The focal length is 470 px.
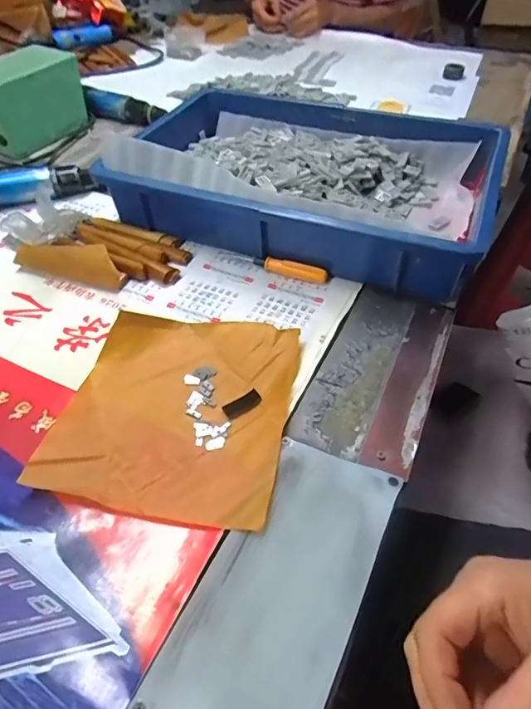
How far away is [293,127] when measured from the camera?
26.98 inches

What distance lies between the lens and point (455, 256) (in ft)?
1.366

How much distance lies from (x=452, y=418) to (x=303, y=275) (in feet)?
2.171

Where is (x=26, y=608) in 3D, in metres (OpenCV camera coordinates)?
(-0.150, 0.159, 0.292)

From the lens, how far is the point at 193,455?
1.178ft

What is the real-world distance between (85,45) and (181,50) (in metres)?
0.215

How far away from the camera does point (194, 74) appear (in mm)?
1057

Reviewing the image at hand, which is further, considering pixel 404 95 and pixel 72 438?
pixel 404 95

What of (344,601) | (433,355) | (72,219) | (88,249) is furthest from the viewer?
(72,219)

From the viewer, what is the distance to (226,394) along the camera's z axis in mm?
399

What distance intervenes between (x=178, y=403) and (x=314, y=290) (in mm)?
192

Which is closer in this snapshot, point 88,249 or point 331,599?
point 331,599

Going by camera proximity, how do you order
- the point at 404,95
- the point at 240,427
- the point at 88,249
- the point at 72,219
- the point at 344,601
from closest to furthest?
the point at 344,601 → the point at 240,427 → the point at 88,249 → the point at 72,219 → the point at 404,95

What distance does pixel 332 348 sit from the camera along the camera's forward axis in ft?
1.422

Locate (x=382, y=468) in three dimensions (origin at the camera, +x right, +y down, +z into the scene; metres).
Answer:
(0.086, 0.084, 0.344)

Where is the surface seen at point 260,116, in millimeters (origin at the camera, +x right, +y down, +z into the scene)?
(-7, -356, 698)

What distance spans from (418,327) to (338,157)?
268 mm

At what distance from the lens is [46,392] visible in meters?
0.412

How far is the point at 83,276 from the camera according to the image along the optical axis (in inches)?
19.63

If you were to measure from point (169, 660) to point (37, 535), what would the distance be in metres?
0.128

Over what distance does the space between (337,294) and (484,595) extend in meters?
0.318

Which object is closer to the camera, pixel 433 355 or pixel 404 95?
pixel 433 355

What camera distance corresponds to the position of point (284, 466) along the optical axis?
0.343 meters
